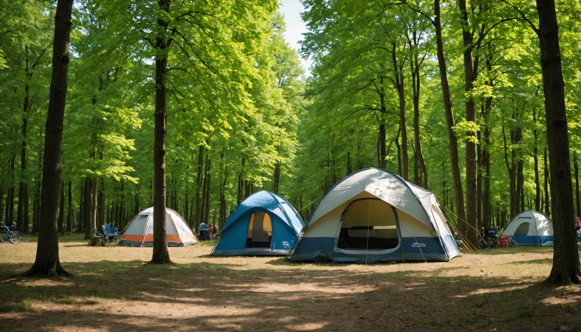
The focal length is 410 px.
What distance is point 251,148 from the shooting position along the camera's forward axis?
22.1 metres

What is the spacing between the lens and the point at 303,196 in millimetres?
35062

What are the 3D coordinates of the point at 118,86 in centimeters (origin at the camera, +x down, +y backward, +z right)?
(-247, -1293, -537)

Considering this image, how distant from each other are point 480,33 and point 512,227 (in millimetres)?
9072

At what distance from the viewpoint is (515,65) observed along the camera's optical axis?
52.0 ft

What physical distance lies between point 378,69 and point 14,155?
19457 millimetres

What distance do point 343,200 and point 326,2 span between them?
7.34 m

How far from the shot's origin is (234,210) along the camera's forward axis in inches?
571

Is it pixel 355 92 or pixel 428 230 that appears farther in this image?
pixel 355 92

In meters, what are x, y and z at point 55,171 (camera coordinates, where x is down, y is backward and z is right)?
(0.10, -7.55, -4.27)

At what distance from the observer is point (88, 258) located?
11648mm

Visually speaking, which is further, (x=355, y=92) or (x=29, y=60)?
(x=29, y=60)

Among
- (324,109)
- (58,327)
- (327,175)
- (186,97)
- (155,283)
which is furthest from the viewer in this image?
(327,175)

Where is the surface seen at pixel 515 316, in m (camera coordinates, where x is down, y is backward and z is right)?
(1.71, -4.73, 2.56)

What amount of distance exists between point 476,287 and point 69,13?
8.74 m

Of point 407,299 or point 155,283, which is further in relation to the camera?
point 155,283

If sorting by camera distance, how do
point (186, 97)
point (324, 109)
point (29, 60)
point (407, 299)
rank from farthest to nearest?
1. point (29, 60)
2. point (324, 109)
3. point (186, 97)
4. point (407, 299)

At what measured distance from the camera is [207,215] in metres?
23.9

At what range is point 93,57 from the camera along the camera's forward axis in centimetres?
1018

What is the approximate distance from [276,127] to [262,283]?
16.2 metres

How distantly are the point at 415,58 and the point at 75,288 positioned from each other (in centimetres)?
1473

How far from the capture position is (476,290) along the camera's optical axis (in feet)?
21.6

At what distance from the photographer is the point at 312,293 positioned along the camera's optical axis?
7.11m
